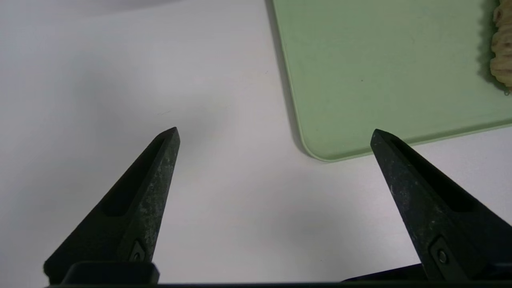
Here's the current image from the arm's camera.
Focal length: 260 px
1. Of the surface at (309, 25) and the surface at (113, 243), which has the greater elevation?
The surface at (113, 243).
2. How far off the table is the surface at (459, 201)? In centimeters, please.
About 22.5 cm.
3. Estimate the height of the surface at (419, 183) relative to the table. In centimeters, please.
About 21.7 cm.
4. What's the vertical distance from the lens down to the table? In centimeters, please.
About 30.4 cm.
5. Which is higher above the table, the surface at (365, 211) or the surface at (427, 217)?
The surface at (427, 217).
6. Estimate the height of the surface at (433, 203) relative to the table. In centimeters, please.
About 22.4 cm.
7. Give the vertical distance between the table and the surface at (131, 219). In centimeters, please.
About 23.0 cm.
